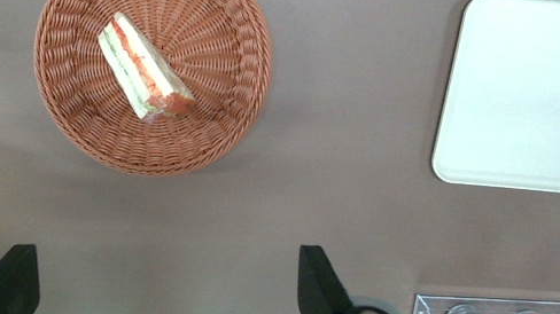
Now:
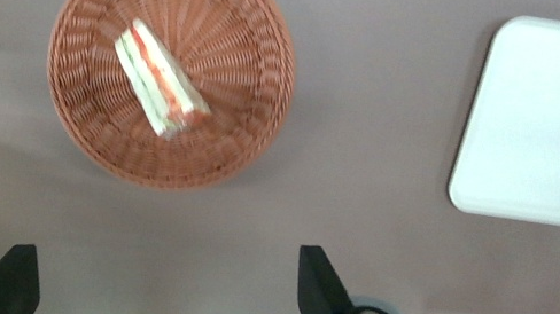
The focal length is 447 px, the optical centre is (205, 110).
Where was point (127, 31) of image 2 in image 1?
[109, 24]
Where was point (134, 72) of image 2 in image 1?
[116, 62]
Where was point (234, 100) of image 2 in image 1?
[216, 86]
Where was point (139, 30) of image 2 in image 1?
[119, 22]
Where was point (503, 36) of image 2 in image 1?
[473, 9]
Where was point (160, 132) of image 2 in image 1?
[141, 116]
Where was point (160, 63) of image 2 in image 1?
[139, 51]
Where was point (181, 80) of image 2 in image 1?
[162, 67]
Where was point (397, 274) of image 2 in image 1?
[388, 250]
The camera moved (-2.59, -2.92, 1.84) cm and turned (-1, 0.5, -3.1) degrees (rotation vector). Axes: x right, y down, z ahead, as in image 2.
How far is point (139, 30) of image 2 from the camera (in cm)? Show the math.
In image 1: (119, 22)
Lens distortion: small
With the camera's turn undone = (119, 22) rotated by (1, -0.5, 3.1) degrees = (120, 9)
Shift in y = 9 - 30 = -21 px
Pixels from centre = 9 - 110 = -101 px
Depth = (focal length * move down - pixels from centre * move ahead) / shift = (447 * (-2.92) - (-101) * 1.84) / (-21) = (-1305.24 - (-185.84)) / (-21) = -1119.4 / (-21) = 53.3 cm
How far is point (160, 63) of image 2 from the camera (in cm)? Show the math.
In image 1: (139, 51)
Lens distortion: small
With the camera's turn undone = (139, 51) rotated by (1, -0.5, 3.1) degrees = (138, 39)
Shift in y = 39 - 63 = -24 px
Pixels from centre = 39 - 110 = -71 px
Depth = (focal length * move down - pixels from centre * move ahead) / shift = (447 * (-2.92) - (-71) * 1.84) / (-24) = (-1305.24 - (-130.64)) / (-24) = -1174.6 / (-24) = 48.9 cm
